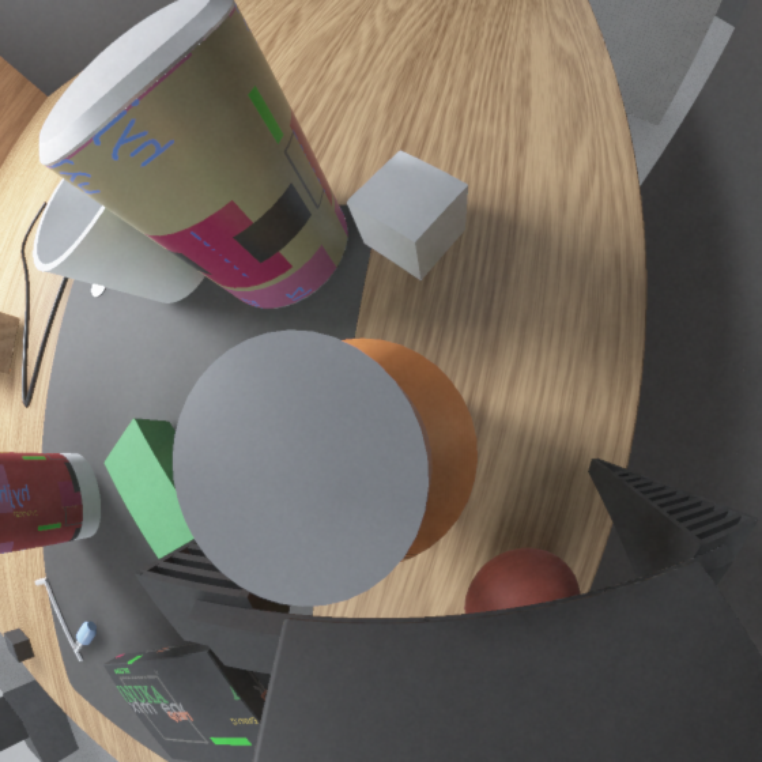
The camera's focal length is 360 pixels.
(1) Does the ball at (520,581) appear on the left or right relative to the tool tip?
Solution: Right.
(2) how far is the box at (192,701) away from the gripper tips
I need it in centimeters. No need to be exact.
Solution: Approx. 19 cm.
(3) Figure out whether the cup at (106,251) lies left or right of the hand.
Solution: Left.
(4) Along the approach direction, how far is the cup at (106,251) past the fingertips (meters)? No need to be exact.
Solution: Approx. 0.02 m.
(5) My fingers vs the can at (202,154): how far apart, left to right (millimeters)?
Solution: Left: 68 mm.
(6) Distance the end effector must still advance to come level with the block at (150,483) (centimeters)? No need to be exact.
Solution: Approx. 1 cm.
